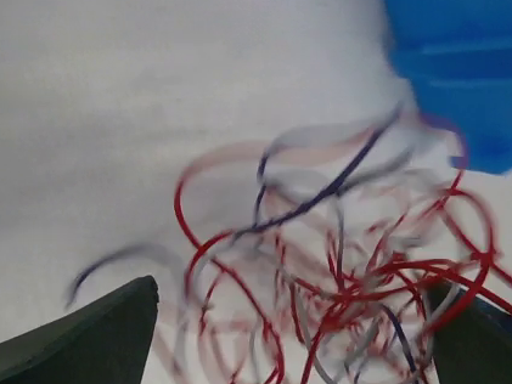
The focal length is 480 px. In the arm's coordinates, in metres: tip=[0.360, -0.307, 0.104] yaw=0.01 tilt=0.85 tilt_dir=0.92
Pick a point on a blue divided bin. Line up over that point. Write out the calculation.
Blue divided bin: at (511, 23)
Going straight down, the gripper lands at: (180, 230)
Error right in the image ≈ 0.118 m
Error up in the image ≈ 0.089 m
Image right, in the arm's axes = (cos(yaw), sin(yaw)) = (cos(0.01), sin(0.01)) = (1.000, 0.010)
Image up, in the arm's axes = (-sin(yaw), cos(yaw)) = (-0.010, 1.000)
Move = error right * image right + error up * image up = 0.118 * (1.000, 0.010) + 0.089 * (-0.010, 1.000) = (0.117, 0.090) m
New position = tip + move = (0.360, -0.307) + (0.117, 0.090) = (0.477, -0.217) m
Distance to move = sqrt(0.117^2 + 0.090^2) = 0.148 m
Lined up before the move (within 0.02 m)? 0.148 >= 0.02, so no
